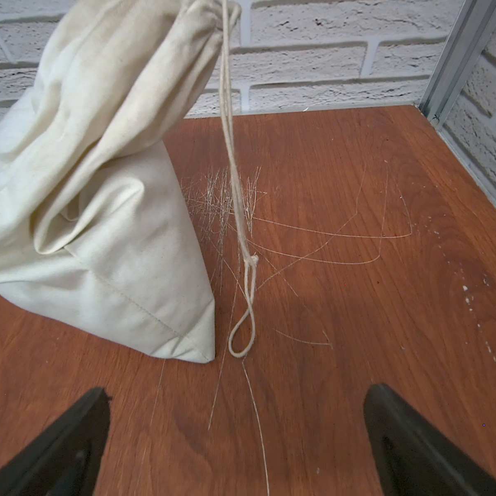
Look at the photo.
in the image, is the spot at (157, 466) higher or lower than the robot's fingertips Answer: In the image, the spot at (157, 466) appears lower than the robot's fingertips.
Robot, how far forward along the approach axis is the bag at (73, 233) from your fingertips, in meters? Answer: About 0.062 meters along the axis.
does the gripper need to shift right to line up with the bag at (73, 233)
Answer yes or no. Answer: No
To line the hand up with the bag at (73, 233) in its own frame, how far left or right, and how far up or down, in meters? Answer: Move the gripper 0.083 meters left and 0.031 meters up.
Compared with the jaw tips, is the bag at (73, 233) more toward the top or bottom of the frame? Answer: The bag at (73, 233) is closer to the top edge than the jaw tips.
